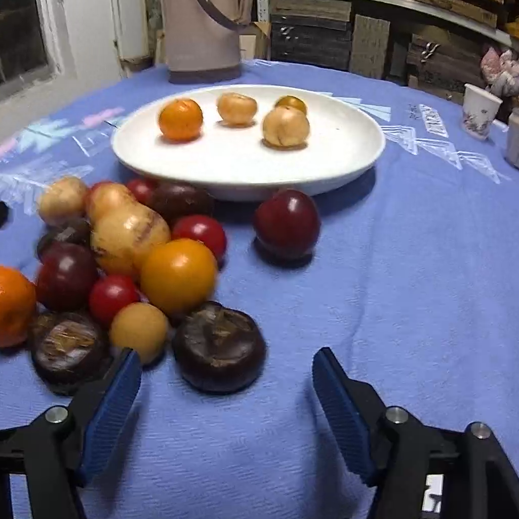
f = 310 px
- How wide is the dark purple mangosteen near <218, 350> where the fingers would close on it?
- 0.040 meters
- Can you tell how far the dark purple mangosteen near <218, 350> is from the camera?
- 0.126 meters
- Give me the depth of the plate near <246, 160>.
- 0.265 meters
